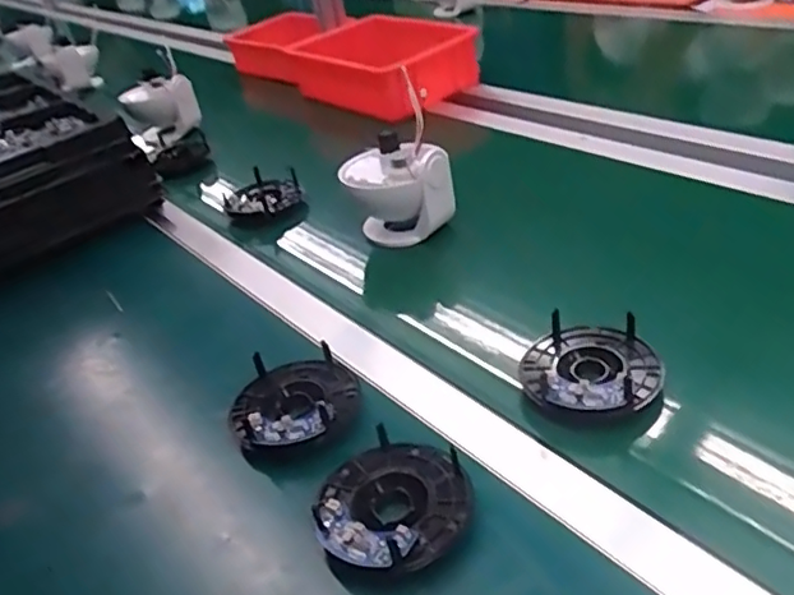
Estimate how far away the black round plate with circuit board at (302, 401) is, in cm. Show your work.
Edge pixels: (231, 406), (361, 406)
Physical size ≈ 10.3 cm
Size in the image = 361 − 231 = 130 px
Focal length ≈ 710 px
Depth = focal length × physical size ÷ size in the image = 710 × 10.3 ÷ 130 = 56.3 cm
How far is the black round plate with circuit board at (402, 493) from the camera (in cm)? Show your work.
Edge pixels: (311, 507), (473, 506)
Physical size ≈ 10.6 cm
Size in the image = √((473 − 311)² + (507 − 506)²) = 162 px
Depth = focal length × physical size ÷ size in the image = 710 × 10.6 ÷ 162 = 46.5 cm
